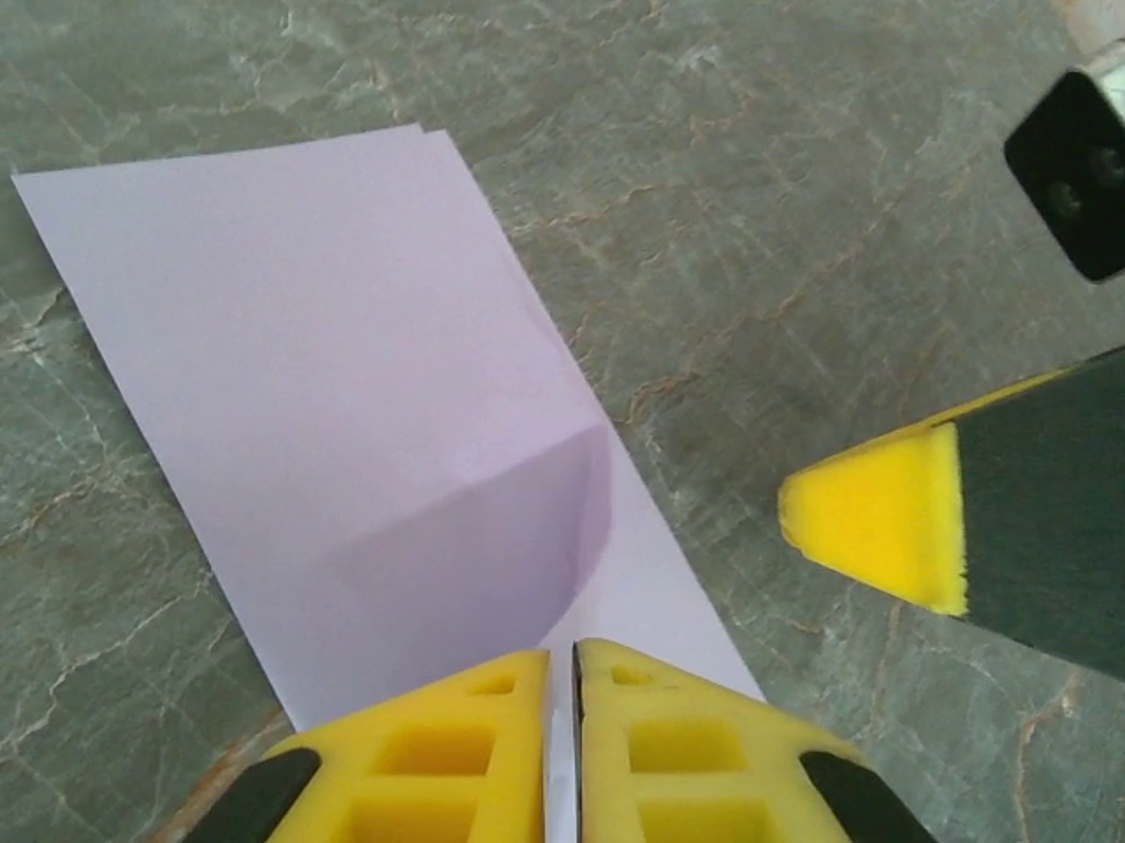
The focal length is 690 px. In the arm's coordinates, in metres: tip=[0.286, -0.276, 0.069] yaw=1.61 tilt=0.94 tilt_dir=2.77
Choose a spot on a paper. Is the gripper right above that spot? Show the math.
Paper: at (412, 492)
Spot straight below the gripper: (430, 687)
Gap right in the image ≈ -0.007 m
Gap up in the image ≈ 0.040 m
Image right, in the arm's axes = (cos(yaw), sin(yaw)) = (cos(1.61), sin(1.61)) = (-0.039, 0.999)
Image up, in the arm's axes = (-sin(yaw), cos(yaw)) = (-0.999, -0.039)
Move = gap right × image right + gap up × image up = -0.007 × (-0.039, 0.999) + 0.040 × (-0.999, -0.039) = (-0.040, -0.009) m
Target = tip + move = (0.286, -0.276) + (-0.040, -0.009) = (0.246, -0.285) m
Distance to move = √((-0.040)² + (-0.009)²) = 0.041 m
Lined up (within 0.02 m)? 0.041 ≥ 0.02, so no
